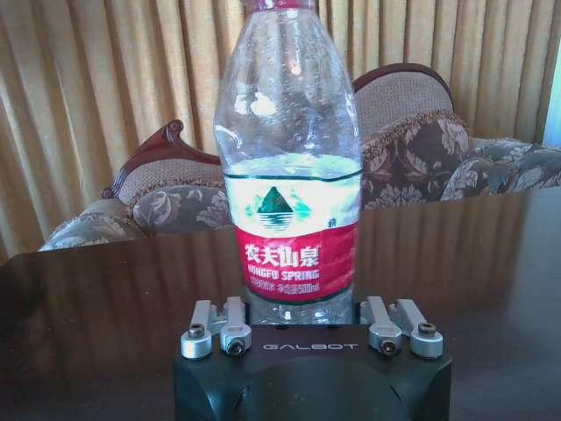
Report the depth value at point (x=118, y=118). -> around 191 cm
Which one's further back, point (x=2, y=318) or point (x=127, y=189)? -> point (x=127, y=189)
quick q: point (x=381, y=288) under 70 cm from the cam? -> yes
